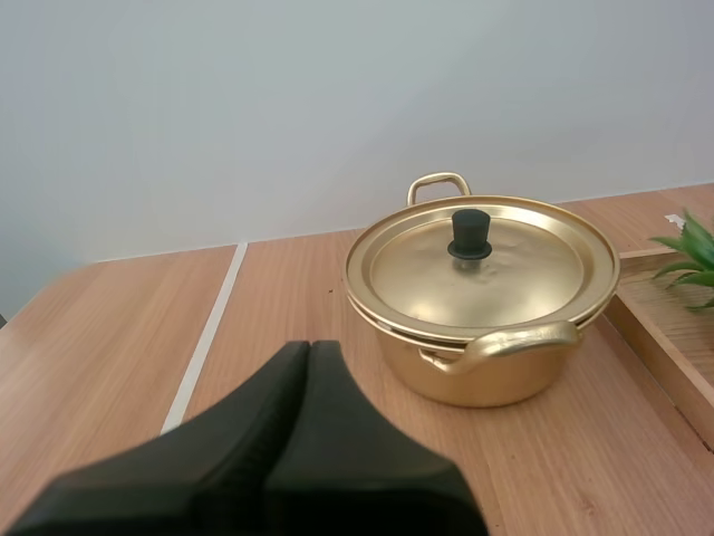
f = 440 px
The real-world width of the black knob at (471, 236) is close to 0.021 m.
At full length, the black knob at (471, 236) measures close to 0.033 m.
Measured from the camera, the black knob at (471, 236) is 0.268 m away.
